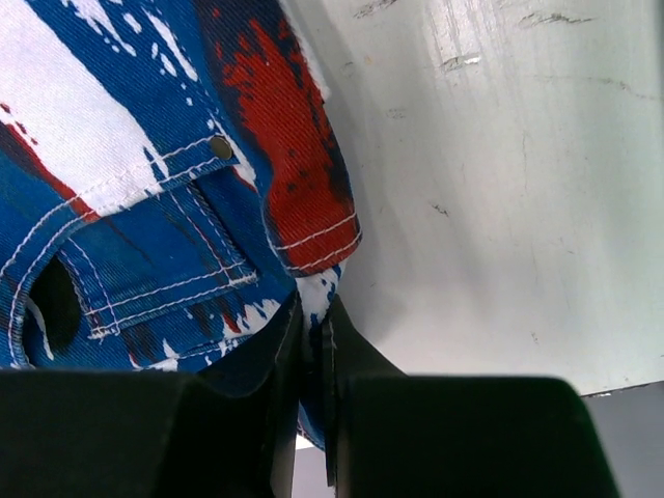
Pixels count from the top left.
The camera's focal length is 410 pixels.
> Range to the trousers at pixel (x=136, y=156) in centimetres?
~12.0 cm.
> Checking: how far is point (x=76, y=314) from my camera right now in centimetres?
~15.2 cm.
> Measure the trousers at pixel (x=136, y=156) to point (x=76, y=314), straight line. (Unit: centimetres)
~7.2 cm.
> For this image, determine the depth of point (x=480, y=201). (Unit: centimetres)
~13.2 cm.
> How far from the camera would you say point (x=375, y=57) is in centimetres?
~10.8 cm.
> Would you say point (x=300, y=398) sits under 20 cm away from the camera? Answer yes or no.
Yes.
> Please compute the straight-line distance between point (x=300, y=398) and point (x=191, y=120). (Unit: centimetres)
~8.8 cm.
